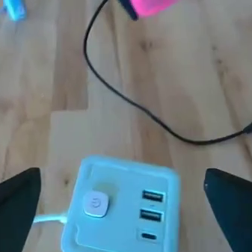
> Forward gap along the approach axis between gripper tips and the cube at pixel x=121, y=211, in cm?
2.8 centimetres
